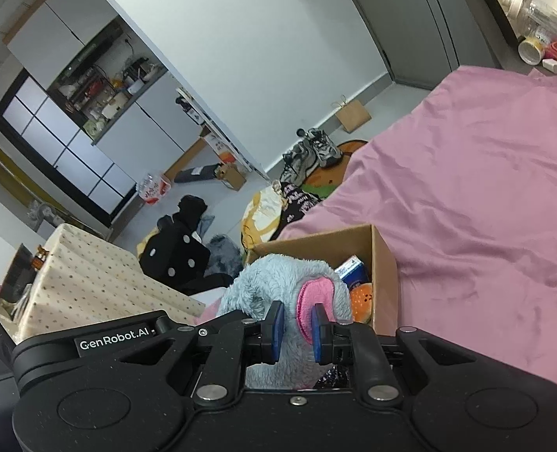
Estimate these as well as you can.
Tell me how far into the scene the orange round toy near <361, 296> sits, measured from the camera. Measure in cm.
Its depth is about 26.5 cm.

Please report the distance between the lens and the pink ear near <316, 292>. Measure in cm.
It's 13.6 cm away.

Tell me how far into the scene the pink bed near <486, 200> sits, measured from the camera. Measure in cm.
It's roughly 27.8 cm from the lens.

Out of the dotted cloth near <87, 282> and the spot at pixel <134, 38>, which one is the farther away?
Farther: the spot at pixel <134, 38>

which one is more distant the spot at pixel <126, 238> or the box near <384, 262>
It would be the spot at pixel <126, 238>.

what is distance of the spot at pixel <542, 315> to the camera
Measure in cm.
About 17.0 cm.

